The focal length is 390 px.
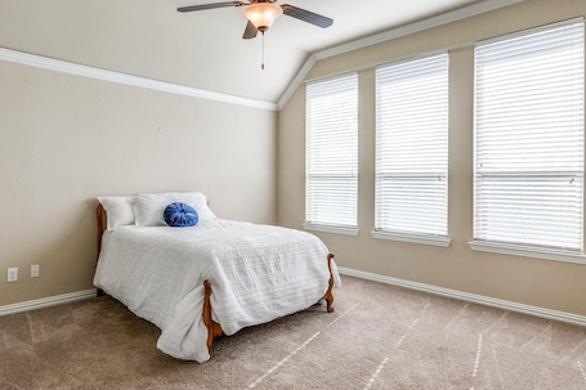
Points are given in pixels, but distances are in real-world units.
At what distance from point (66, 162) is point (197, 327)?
7.33 feet

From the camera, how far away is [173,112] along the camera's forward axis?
174 inches

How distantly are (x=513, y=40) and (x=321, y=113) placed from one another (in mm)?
2240

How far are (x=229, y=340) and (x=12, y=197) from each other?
7.60 feet

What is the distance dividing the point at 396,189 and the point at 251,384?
2802 mm

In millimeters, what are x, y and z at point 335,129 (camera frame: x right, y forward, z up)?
(531, 4961, 846)

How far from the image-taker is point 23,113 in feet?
10.7

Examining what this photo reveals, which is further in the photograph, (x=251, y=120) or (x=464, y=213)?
(x=251, y=120)

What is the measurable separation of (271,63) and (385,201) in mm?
2218

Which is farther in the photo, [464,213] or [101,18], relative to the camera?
[464,213]

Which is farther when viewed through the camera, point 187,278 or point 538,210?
point 538,210

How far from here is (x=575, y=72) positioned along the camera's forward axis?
3.31 m

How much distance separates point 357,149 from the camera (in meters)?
4.74

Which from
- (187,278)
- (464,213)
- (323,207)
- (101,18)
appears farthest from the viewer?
(323,207)

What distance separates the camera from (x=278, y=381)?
233cm

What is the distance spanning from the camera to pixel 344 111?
486 centimetres

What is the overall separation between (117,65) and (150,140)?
87 cm

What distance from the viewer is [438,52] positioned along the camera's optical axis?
4.00 metres

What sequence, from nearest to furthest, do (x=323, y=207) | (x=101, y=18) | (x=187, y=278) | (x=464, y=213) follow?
(x=187, y=278), (x=101, y=18), (x=464, y=213), (x=323, y=207)

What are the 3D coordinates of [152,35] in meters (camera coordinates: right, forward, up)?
(-1.43, 3.73, 1.62)

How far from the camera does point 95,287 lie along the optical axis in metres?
3.80

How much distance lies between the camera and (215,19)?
3.87 metres

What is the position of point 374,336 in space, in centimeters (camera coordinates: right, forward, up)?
(60, 303, -107)
